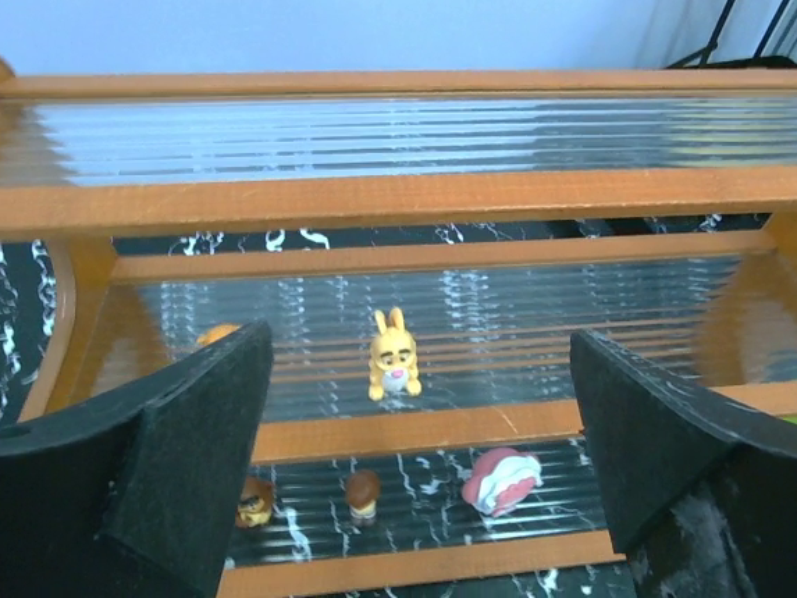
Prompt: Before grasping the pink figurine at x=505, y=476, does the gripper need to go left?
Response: No

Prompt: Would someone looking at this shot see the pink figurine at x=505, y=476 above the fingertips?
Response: No.

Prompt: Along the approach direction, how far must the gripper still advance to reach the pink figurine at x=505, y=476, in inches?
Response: Around 1.8 in to go.

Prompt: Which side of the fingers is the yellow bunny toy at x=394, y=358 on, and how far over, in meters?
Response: 0.016 m left, approximately.

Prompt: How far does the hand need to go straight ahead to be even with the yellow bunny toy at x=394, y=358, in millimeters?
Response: 64 mm more.

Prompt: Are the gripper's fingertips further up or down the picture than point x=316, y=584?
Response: The gripper's fingertips are further up in the picture.

